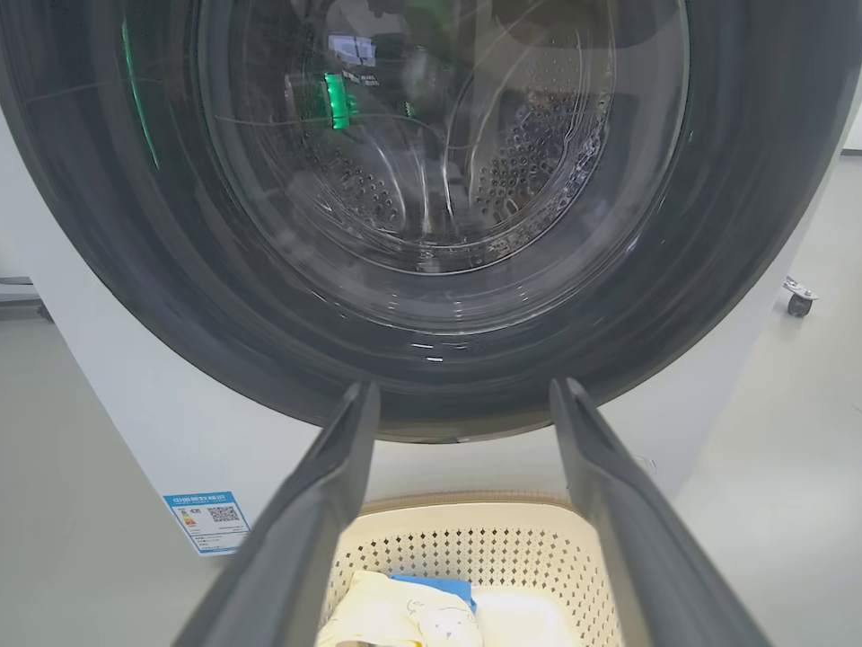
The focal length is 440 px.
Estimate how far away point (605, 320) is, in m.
0.347
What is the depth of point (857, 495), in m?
0.626
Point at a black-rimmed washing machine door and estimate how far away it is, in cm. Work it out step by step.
Pixel: (153, 269)
Opposite edges: (57, 221), (796, 221)
Apparent span = 796 - 57 = 739 px
True span ≈ 47.6 cm
Distance = focal length · true span / apparent span = 440 · 47.6 / 739 = 28.3 cm
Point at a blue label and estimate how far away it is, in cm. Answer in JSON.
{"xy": [208, 518], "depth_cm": 46.2}
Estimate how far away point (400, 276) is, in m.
0.368
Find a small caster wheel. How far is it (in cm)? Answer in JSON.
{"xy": [797, 302], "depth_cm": 104.5}
